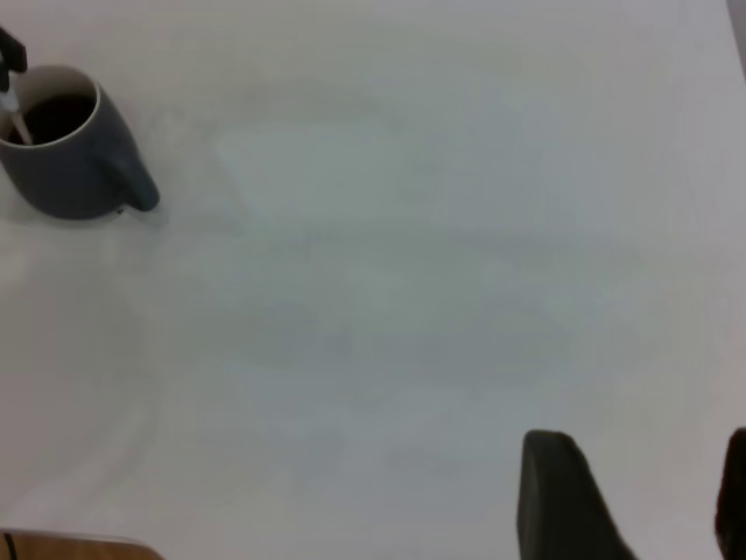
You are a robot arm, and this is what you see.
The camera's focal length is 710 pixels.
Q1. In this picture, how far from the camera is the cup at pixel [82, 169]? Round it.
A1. Approx. 0.48 m.

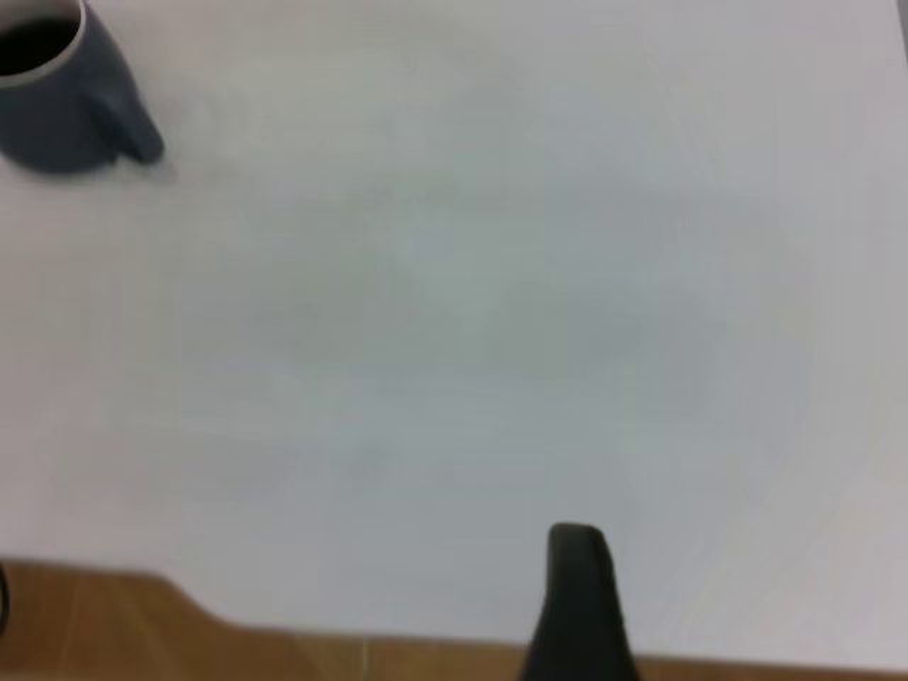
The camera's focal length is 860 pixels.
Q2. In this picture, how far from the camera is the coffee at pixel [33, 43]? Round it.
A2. Approx. 0.48 m.

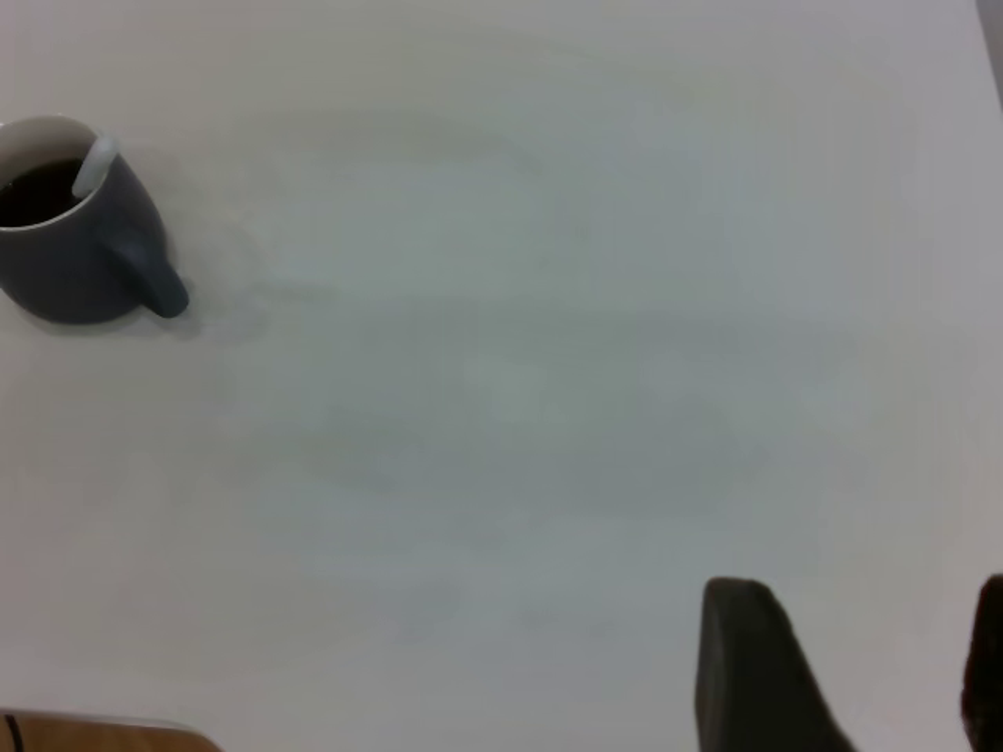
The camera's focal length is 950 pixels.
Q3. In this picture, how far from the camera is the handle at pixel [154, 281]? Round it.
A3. Approx. 0.51 m.

